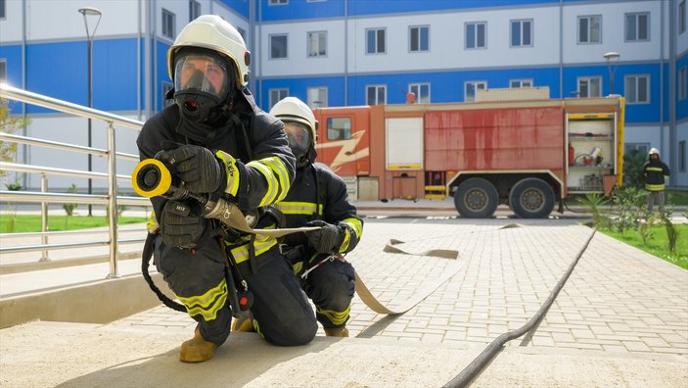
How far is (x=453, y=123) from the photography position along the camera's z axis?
668 inches

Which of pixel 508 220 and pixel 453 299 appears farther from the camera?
pixel 508 220

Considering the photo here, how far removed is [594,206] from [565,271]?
582 cm

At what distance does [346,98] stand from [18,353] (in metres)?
29.8

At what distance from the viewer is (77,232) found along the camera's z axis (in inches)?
219

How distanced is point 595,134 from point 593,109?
67 centimetres

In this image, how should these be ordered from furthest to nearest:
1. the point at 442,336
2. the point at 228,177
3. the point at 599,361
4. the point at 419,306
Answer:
the point at 419,306 → the point at 442,336 → the point at 599,361 → the point at 228,177

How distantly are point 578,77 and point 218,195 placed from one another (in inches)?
1204

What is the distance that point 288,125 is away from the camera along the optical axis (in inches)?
147

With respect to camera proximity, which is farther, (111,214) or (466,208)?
(466,208)

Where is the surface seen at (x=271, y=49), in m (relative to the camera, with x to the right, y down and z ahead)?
(-3.88, -7.73, 33.31)

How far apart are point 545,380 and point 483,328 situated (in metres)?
1.92

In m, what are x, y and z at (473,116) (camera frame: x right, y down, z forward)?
(3.48, -2.10, 16.77)

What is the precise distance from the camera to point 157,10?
26297 mm

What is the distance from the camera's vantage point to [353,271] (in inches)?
149

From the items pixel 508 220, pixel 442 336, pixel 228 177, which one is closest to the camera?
pixel 228 177

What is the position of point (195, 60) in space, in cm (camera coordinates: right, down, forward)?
(-65, -59, 274)

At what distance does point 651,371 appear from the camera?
264 centimetres

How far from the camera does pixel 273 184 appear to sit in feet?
8.69

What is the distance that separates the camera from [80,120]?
26.5m

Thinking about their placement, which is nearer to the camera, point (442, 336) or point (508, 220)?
point (442, 336)

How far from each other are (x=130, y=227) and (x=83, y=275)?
6.65 m

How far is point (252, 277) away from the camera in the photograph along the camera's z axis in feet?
10.2
